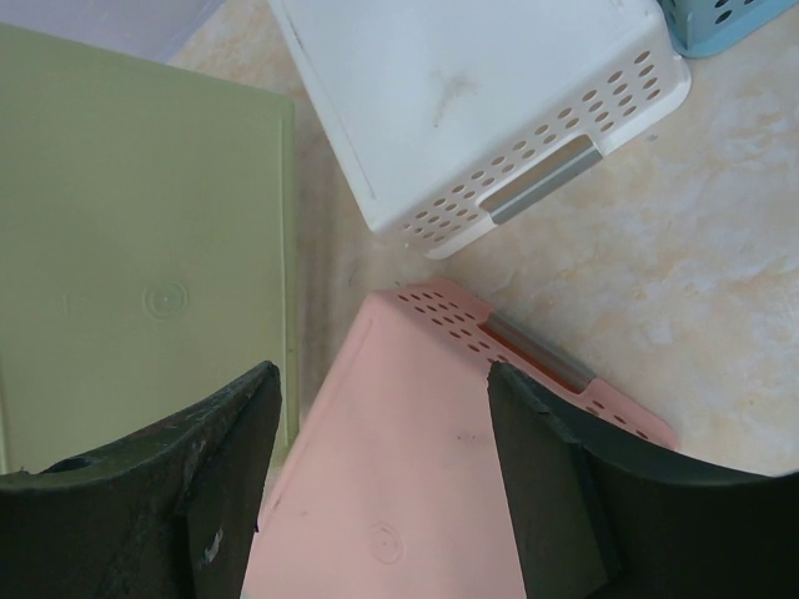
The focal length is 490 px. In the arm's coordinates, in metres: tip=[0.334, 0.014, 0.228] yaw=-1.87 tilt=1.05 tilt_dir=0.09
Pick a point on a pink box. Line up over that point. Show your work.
Pink box: pixel (387, 506)
Going straight down, the gripper lands at: (565, 349)
Gap right in the picture ≈ -0.092 m
Gap up in the picture ≈ -0.099 m
Picture right, in the arm's axes = (cos(yaw), sin(yaw)) = (cos(-1.87), sin(-1.87)) = (-0.295, -0.956)
Picture up, in the arm's axes = (-sin(yaw), cos(yaw)) = (0.956, -0.295)
Move = gap right × picture right + gap up × picture up = -0.092 × (-0.295, -0.956) + (-0.099) × (0.956, -0.295) = (-0.068, 0.117) m
Goal = tip + move = (0.334, 0.014) + (-0.068, 0.117) = (0.266, 0.131) m
Distance to move = √((-0.068)² + 0.117²) = 0.135 m
Lined up before the move (within 0.02 m)? 0.135 ≥ 0.02, so no
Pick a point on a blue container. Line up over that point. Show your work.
Blue container: pixel (705, 25)
Going straight down, the gripper lands at: (565, 349)
Gap right in the picture ≈ 0.086 m
Gap up in the picture ≈ 0.182 m
Picture right, in the arm's axes = (cos(yaw), sin(yaw)) = (cos(-1.87), sin(-1.87)) = (-0.295, -0.956)
Picture up, in the arm's axes = (-sin(yaw), cos(yaw)) = (0.956, -0.295)
Move = gap right × picture right + gap up × picture up = 0.086 × (-0.295, -0.956) + 0.182 × (0.956, -0.295) = (0.149, -0.136) m
Goal = tip + move = (0.334, 0.014) + (0.149, -0.136) = (0.483, -0.122) m
Distance to move = √(0.149² + (-0.136)²) = 0.202 m
Lined up before the move (within 0.02 m)? 0.202 ≥ 0.02, so no
